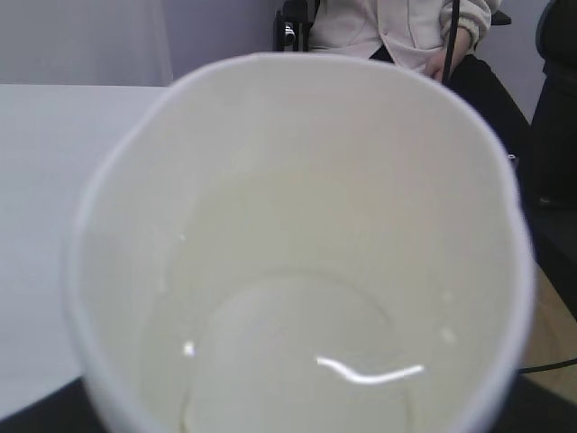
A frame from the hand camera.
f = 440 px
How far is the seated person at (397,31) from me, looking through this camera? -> 111.8 centimeters
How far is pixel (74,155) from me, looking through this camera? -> 49.5 centimeters
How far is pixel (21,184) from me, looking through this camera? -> 44.7 centimeters
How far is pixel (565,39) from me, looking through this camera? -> 34.2 centimeters
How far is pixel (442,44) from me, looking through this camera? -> 113.6 centimeters
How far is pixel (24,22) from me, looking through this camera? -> 83.3 centimeters
